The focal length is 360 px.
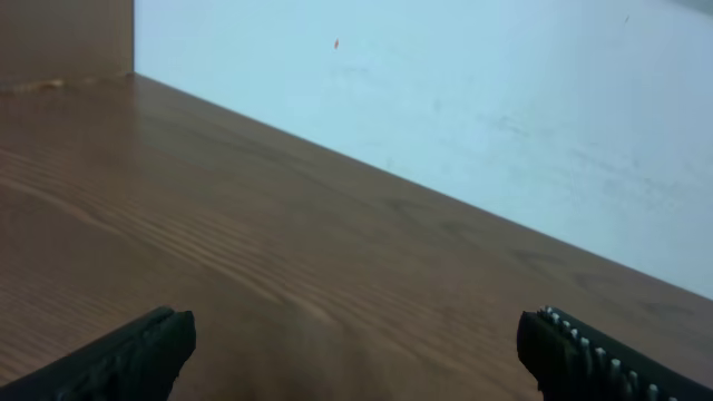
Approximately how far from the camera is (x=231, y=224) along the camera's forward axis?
0.39 m

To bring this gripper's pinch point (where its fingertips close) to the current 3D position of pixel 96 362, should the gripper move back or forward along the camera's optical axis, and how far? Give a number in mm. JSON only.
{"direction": "back", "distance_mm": 32}

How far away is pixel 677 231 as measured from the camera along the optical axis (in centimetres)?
56.1

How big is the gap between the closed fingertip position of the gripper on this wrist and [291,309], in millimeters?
243

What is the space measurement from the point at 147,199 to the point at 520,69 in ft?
1.67

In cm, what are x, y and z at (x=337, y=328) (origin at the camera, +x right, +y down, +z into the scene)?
(-1.9, 11.2, 32.0)

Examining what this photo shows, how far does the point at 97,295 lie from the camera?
275 millimetres

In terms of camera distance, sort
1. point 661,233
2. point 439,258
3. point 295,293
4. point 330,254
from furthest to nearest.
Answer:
point 661,233 > point 439,258 > point 330,254 > point 295,293

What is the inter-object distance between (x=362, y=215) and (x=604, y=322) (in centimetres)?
33.4

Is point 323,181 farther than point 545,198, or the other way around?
point 545,198

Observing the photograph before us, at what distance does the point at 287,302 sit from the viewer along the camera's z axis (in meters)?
0.33

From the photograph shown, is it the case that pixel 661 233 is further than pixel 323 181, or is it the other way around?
pixel 661 233

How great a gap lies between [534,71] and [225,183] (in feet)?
1.47

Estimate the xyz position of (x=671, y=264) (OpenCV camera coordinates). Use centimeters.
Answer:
(51.1, 10.4, 58.6)

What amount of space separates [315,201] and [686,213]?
0.56 metres

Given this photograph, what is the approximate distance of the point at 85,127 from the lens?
459 millimetres

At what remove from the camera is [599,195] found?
22.14 inches

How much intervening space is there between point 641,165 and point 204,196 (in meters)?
0.61

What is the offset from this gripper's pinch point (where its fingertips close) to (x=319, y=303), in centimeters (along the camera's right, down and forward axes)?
(-3.6, 6.2, 24.2)

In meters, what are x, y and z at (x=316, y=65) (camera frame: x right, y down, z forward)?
(-0.067, -0.215, 0.572)

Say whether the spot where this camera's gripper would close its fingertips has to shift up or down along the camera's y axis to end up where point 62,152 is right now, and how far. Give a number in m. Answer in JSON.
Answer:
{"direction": "up", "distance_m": 0.089}

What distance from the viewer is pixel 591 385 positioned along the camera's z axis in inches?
2.82

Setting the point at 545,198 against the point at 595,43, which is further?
the point at 545,198

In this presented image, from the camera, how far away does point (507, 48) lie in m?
0.50

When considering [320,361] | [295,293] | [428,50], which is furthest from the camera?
[428,50]

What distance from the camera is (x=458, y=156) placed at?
585 millimetres

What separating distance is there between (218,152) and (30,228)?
0.24 m
